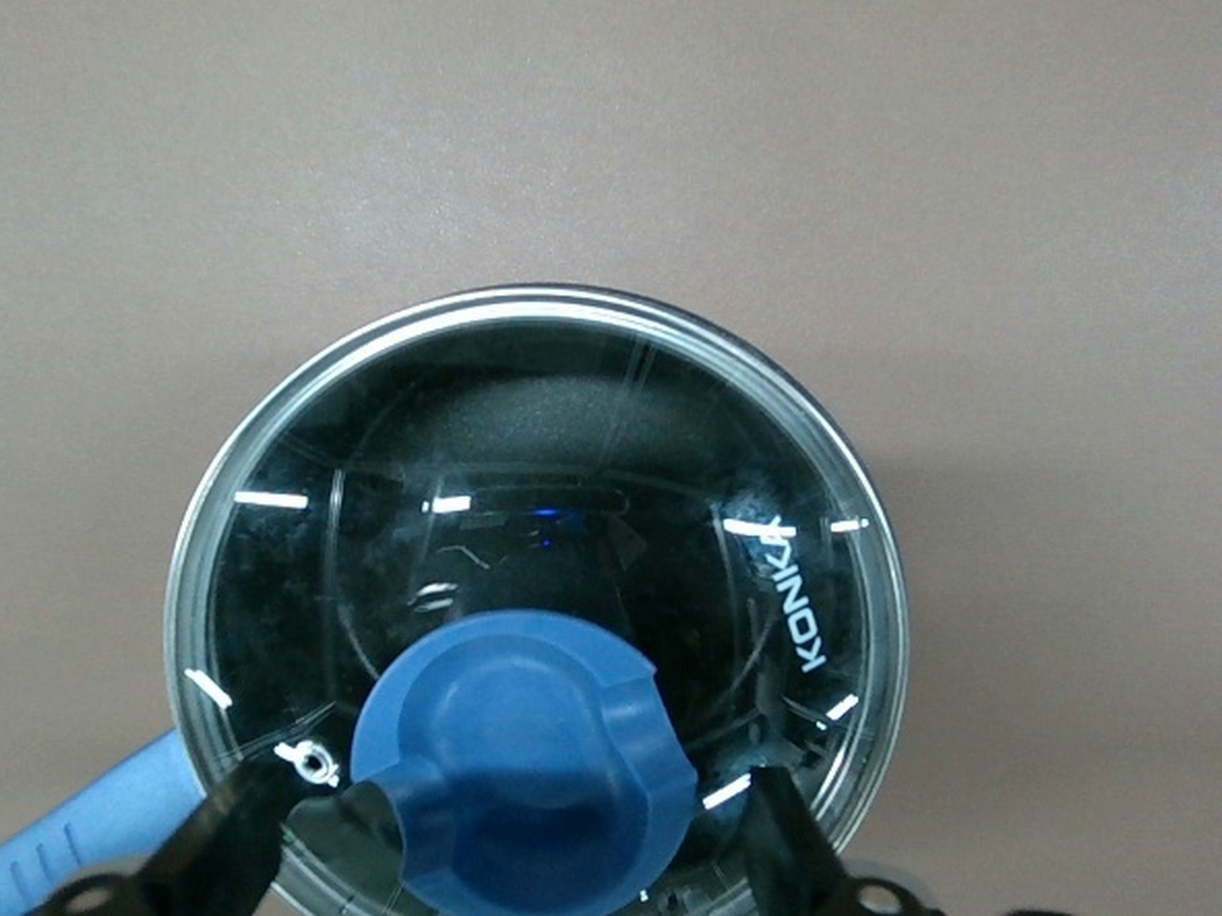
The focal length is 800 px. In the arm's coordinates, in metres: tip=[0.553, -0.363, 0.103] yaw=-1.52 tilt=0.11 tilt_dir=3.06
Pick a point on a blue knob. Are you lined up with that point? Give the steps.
Blue knob: at (513, 770)
Spot straight below the gripper: (516, 781)
Error right in the image ≈ 0.002 m
Error up in the image ≈ 0.014 m
Image right, in the arm's axes = (cos(yaw), sin(yaw)) = (cos(-1.52), sin(-1.52)) = (0.051, -0.999)
Image up, in the arm's axes = (-sin(yaw), cos(yaw)) = (0.999, 0.051)
Move = error right * image right + error up * image up = 0.002 * (0.051, -0.999) + 0.014 * (0.999, 0.051) = (0.014, -0.001) m
Target = tip + move = (0.553, -0.363) + (0.014, -0.001) = (0.567, -0.364) m
Length of the move = sqrt(0.014^2 + (-0.001)^2) = 0.014 m
Lined up (within 0.02 m)? 0.014 < 0.02, so yes
